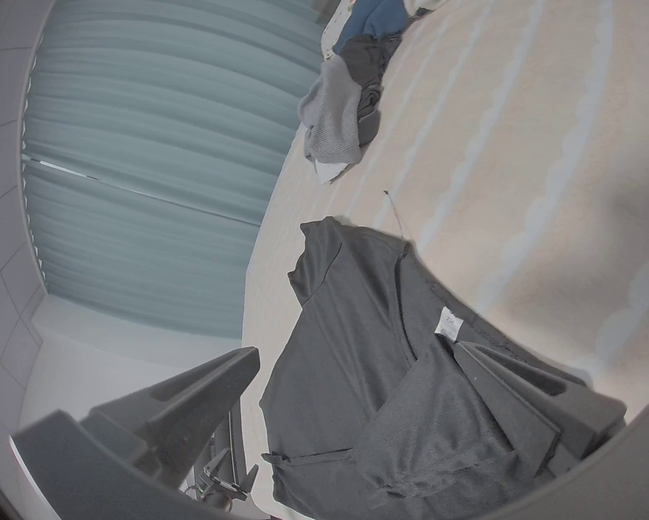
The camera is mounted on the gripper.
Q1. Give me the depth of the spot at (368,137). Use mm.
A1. 295

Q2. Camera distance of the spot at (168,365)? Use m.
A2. 1.914

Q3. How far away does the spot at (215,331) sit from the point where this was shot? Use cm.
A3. 240.8

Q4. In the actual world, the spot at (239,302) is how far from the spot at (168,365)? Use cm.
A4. 105.5

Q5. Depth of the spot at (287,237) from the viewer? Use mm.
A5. 635

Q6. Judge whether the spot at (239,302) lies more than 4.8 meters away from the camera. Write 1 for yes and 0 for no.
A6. 0

